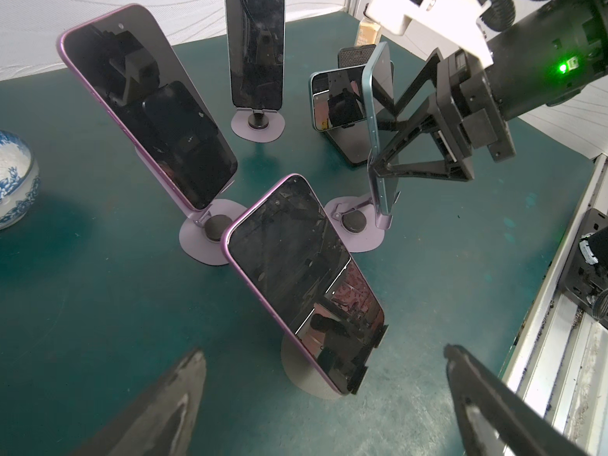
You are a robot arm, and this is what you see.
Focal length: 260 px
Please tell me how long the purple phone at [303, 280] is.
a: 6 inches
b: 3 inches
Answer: a
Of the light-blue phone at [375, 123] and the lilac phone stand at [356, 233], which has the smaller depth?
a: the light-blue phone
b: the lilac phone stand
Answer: a
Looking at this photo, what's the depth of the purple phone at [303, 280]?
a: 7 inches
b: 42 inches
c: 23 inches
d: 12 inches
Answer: a
